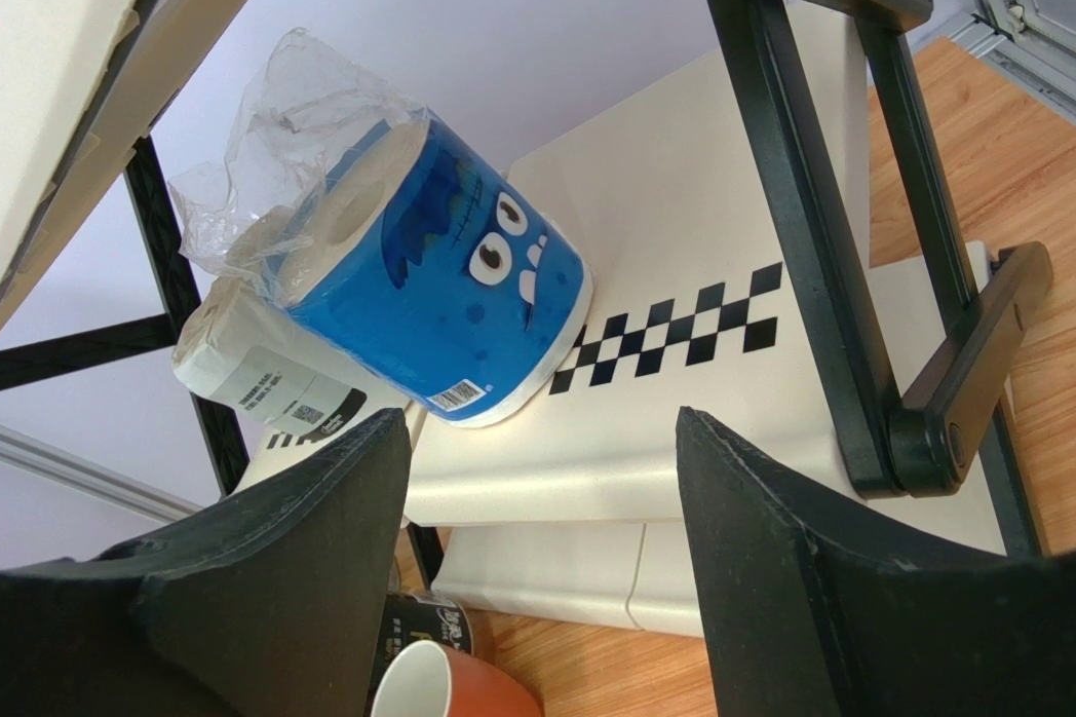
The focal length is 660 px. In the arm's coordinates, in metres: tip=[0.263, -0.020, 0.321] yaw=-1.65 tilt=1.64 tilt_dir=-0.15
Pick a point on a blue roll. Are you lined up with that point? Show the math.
Blue roll: at (433, 271)
Spot straight below the gripper: below the picture
Error right in the picture ≈ -0.062 m
Error up in the picture ≈ 0.111 m
Picture right, in the arm's axes = (cos(yaw), sin(yaw)) = (cos(-1.65), sin(-1.65)) = (-0.079, -0.997)
Picture up, in the arm's axes = (-sin(yaw), cos(yaw)) = (0.997, -0.079)
Move = error right * picture right + error up * picture up = -0.062 * (-0.079, -0.997) + 0.111 * (0.997, -0.079) = (0.116, 0.053) m
Target = tip + move = (0.263, -0.020) + (0.116, 0.053) = (0.379, 0.033) m
Length of the move = sqrt(0.116^2 + 0.053^2) = 0.128 m
Lined up (within 0.02 m)? 0.128 >= 0.02, so no
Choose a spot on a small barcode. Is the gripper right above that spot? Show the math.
Small barcode: at (462, 394)
Spot straight below the gripper: below the picture
Error right in the picture ≈ -0.095 m
Error up in the picture ≈ 0.098 m
Picture right, in the arm's axes = (cos(yaw), sin(yaw)) = (cos(-1.65), sin(-1.65)) = (-0.079, -0.997)
Picture up, in the arm's axes = (-sin(yaw), cos(yaw)) = (0.997, -0.079)
Move = error right * picture right + error up * picture up = -0.095 * (-0.079, -0.997) + 0.098 * (0.997, -0.079) = (0.105, 0.087) m
Target = tip + move = (0.263, -0.020) + (0.105, 0.087) = (0.368, 0.067) m
Length of the move = sqrt(0.105^2 + 0.087^2) = 0.136 m
Lined up (within 0.02 m)? 0.136 >= 0.02, so no
